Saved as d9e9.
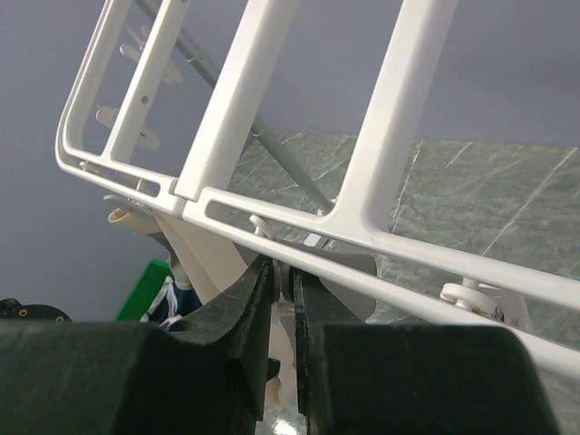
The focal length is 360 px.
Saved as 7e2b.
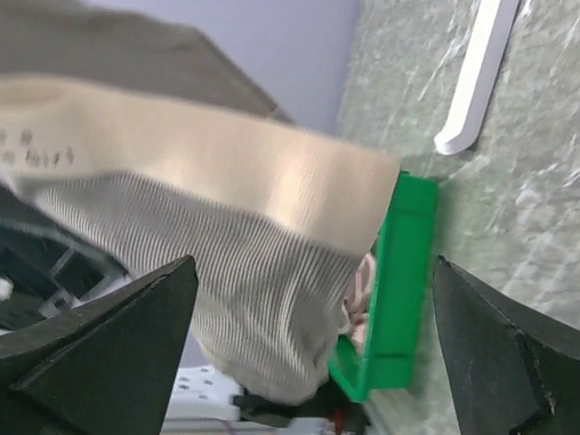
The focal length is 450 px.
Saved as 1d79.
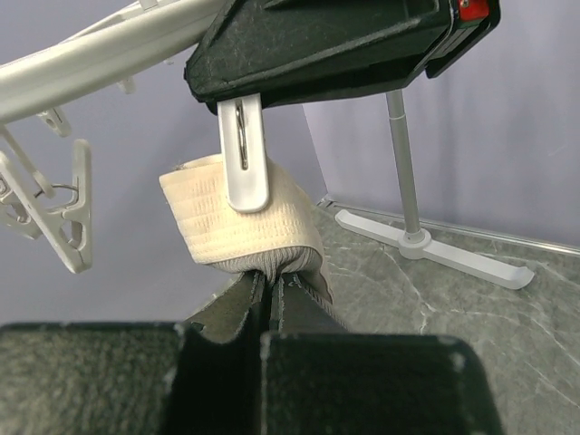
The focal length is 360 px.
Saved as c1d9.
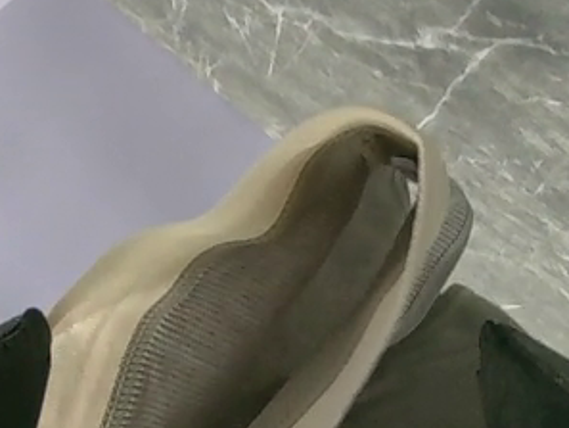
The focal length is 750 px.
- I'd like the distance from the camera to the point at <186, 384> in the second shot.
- 57.1 cm, roughly.
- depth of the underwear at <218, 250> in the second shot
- Close to 16.7 cm.
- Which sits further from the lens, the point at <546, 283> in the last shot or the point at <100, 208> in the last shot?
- The point at <100, 208> in the last shot is further.
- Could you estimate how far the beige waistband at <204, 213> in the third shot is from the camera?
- It's roughly 12.1 cm from the lens.
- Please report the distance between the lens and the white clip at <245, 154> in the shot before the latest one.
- Somewhere near 12.2 cm.
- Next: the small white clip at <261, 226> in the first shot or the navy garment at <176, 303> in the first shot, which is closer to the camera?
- The nearer one is the small white clip.
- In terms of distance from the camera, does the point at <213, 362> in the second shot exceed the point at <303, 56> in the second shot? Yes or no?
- No.
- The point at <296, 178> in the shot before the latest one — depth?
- That's 83.3 cm.
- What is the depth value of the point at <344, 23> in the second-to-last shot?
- Around 10.7 cm.
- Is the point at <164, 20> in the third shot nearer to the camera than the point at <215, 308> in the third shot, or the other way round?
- That's the point at <215, 308> in the third shot.
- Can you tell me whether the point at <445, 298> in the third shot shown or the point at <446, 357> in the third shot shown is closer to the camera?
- The point at <446, 357> in the third shot shown is nearer.
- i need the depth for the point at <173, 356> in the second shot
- 13.2 cm or so.
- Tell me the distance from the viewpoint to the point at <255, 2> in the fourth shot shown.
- Around 51.9 cm.
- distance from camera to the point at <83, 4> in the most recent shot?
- It's roughly 75.8 cm from the lens.
